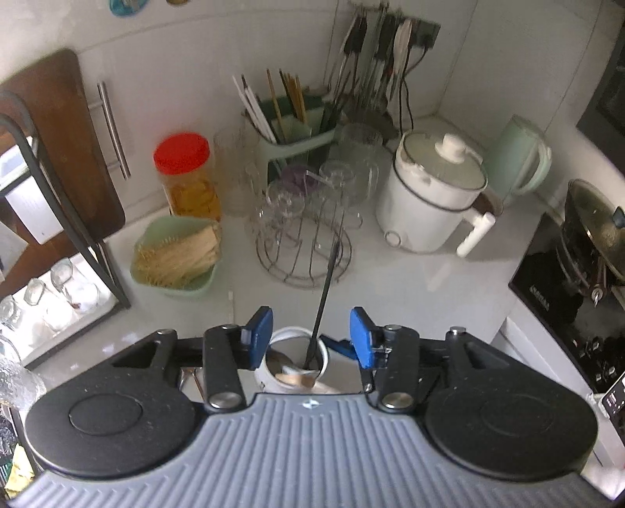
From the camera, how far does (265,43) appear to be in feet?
1.375

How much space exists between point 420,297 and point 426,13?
740mm

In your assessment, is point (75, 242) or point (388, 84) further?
point (388, 84)

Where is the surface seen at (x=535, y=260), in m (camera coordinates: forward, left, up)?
(0.602, -0.583, -0.037)

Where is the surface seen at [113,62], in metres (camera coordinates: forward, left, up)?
(0.276, 0.278, 0.257)

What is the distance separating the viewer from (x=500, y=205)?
0.604m

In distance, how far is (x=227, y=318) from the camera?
434 mm

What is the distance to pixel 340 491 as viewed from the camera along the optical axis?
1.41 inches

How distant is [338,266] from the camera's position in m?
0.518

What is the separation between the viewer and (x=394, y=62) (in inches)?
18.95

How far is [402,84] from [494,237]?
504mm

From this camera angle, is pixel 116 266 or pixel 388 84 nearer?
pixel 116 266

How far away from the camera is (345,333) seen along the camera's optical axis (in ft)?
1.468

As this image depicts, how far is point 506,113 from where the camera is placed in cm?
78.3

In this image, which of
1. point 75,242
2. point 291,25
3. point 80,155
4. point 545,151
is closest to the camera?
point 75,242

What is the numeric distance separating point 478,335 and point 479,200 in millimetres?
329

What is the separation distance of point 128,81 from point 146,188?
0.218m

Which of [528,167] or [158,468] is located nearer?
[158,468]

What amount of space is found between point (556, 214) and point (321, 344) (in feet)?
3.276

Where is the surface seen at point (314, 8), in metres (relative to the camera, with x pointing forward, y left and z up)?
(0.411, -0.005, 0.442)

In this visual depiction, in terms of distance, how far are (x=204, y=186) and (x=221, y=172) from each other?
5.0cm

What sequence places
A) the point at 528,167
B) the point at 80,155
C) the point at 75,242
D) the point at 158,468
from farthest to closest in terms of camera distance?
the point at 528,167, the point at 80,155, the point at 75,242, the point at 158,468

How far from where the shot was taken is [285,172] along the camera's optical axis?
44.8 centimetres
